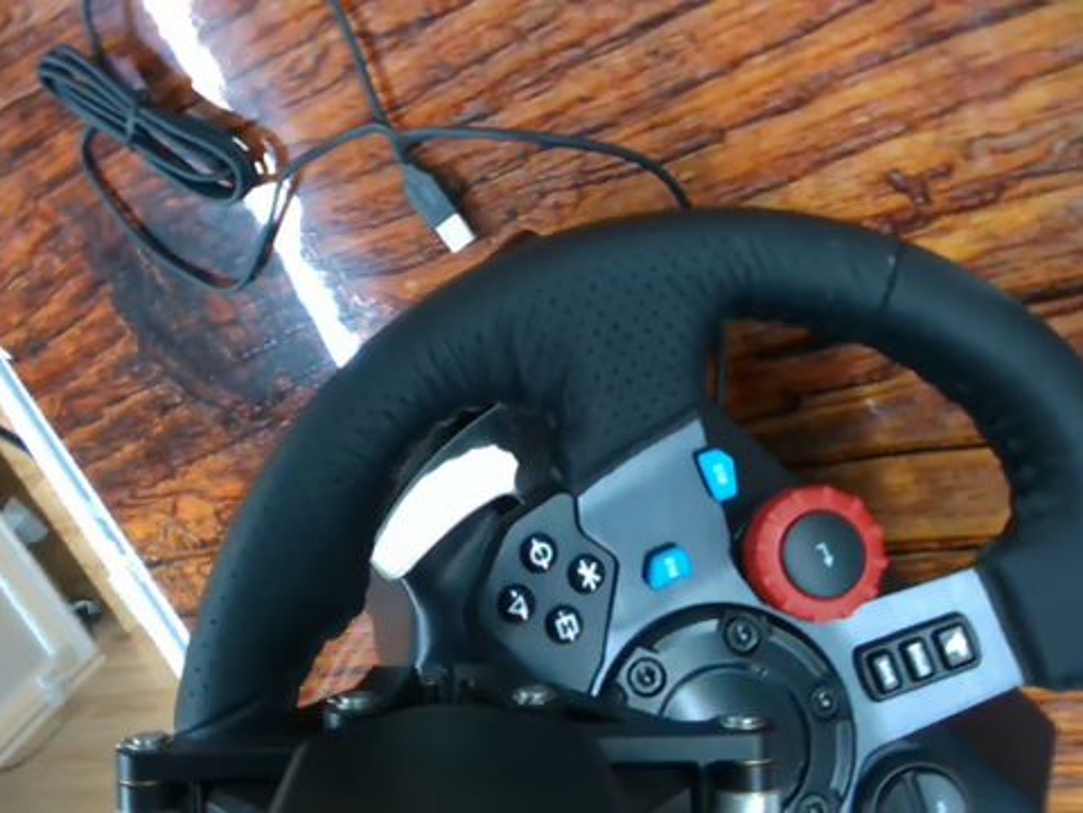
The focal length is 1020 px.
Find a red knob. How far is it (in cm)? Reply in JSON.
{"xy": [813, 552], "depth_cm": 25.9}
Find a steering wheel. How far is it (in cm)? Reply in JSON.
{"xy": [567, 335], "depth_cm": 25.4}
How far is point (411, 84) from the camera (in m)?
0.39
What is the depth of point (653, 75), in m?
0.35
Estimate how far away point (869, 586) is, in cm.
26.1
